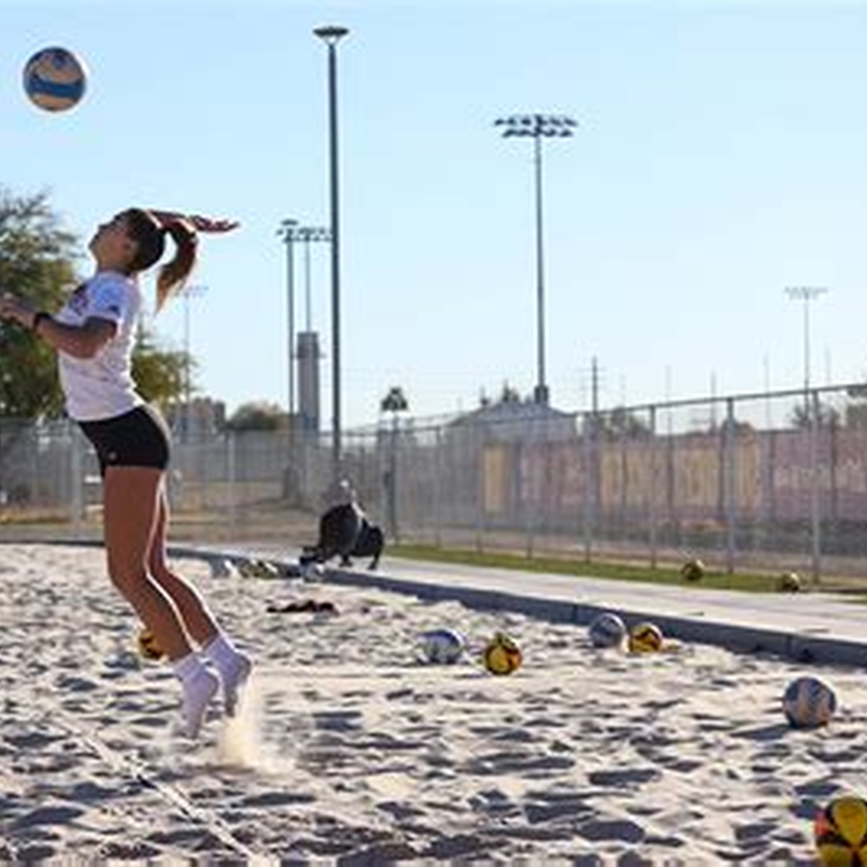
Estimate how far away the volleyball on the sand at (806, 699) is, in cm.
889.1
